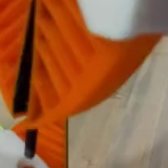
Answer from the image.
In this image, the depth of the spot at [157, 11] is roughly 8 cm.
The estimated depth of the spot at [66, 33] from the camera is 11 cm.
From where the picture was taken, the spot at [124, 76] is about 11 cm away.
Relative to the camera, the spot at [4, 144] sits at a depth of 12 cm.
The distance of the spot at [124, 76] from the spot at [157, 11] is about 3 cm.
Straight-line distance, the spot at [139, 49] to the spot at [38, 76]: 4 cm.
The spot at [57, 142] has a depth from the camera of 16 cm.
